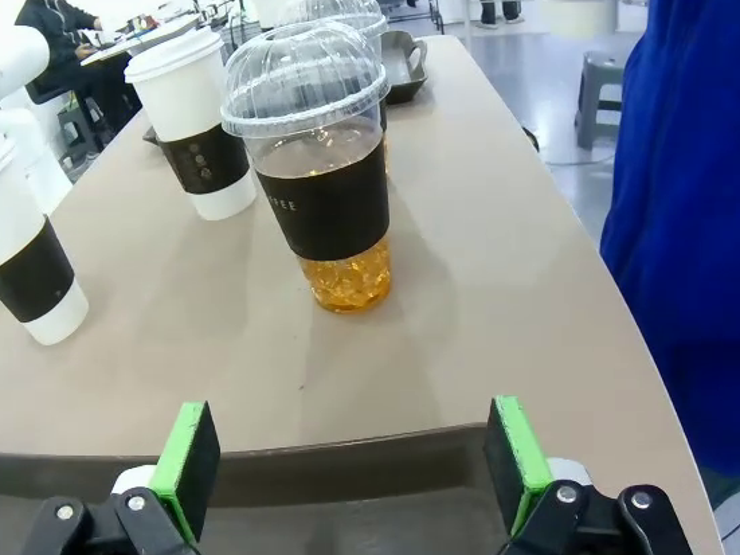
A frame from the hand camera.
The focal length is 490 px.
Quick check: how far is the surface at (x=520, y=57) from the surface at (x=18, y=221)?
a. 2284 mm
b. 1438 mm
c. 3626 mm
c.
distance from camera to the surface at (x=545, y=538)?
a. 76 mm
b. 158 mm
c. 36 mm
a.
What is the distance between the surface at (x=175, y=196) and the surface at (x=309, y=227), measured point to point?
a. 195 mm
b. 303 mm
b.
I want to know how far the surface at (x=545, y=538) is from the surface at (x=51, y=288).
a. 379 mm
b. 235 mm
a.
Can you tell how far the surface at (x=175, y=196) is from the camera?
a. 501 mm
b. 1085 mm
a.
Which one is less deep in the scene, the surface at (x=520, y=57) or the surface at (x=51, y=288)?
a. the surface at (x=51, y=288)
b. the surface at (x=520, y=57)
a.
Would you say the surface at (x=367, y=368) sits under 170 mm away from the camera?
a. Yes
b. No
b.
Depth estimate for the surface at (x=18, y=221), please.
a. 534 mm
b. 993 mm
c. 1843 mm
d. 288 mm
d.
